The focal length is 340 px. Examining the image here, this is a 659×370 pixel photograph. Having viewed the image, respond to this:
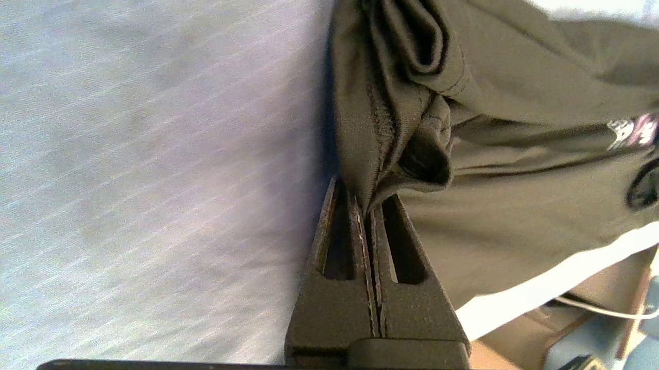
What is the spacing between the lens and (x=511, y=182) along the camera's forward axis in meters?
0.207

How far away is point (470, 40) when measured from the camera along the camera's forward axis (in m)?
0.157

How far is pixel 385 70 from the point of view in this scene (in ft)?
0.435

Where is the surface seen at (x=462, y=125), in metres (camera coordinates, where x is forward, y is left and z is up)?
(0.173, -0.068, 0.033)

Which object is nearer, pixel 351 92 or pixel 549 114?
pixel 351 92

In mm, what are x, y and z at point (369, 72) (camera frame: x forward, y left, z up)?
(136, -16, 48)

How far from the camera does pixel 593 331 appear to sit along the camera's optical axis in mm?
1006

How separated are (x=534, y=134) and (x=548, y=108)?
0.054 feet

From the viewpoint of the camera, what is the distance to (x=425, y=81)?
13.6 cm

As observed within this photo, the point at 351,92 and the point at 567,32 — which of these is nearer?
the point at 351,92

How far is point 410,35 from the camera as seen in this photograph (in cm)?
13.2

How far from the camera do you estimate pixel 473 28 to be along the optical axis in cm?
15.8

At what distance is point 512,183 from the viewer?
0.207m

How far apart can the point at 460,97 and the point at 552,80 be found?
7.3 cm

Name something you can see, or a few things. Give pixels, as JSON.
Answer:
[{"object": "sheet", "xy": [154, 180]}, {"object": "hem", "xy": [378, 170]}]

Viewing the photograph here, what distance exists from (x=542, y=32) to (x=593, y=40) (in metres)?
0.057

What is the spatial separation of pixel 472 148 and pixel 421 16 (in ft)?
0.267
